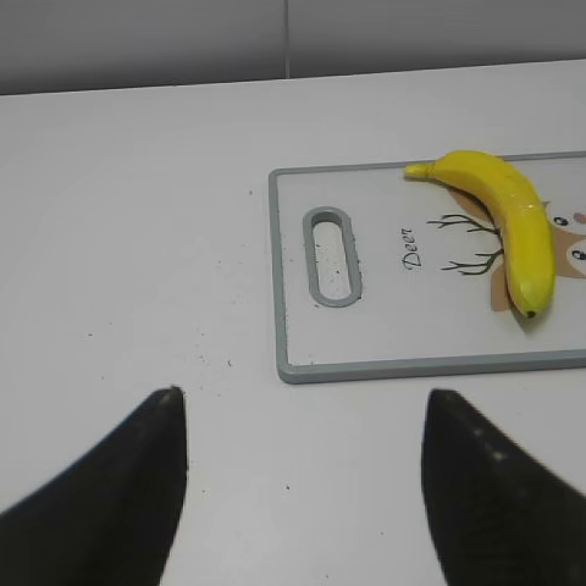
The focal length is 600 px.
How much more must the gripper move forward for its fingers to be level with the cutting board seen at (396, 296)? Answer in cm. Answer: 32.8
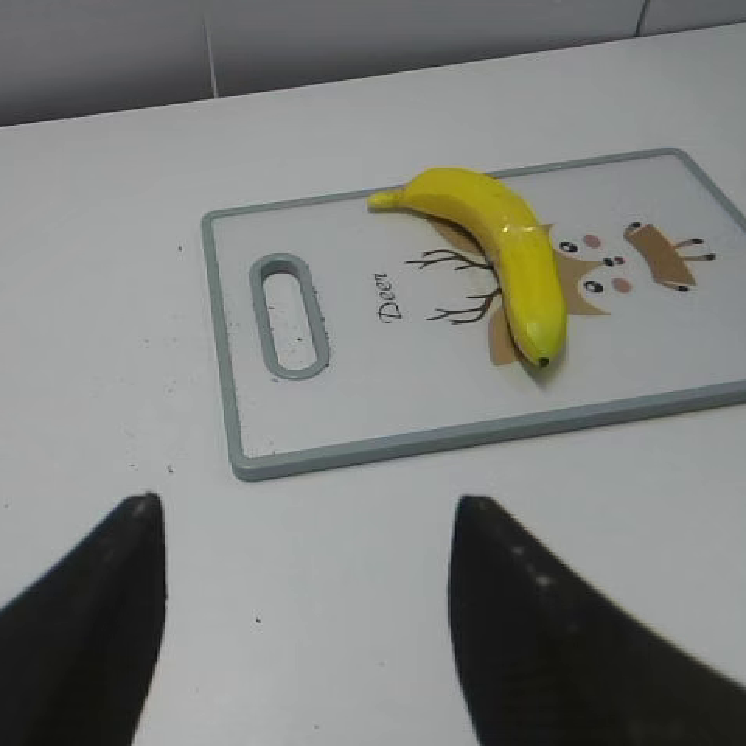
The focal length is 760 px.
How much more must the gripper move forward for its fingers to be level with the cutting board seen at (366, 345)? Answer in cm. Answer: 34.4
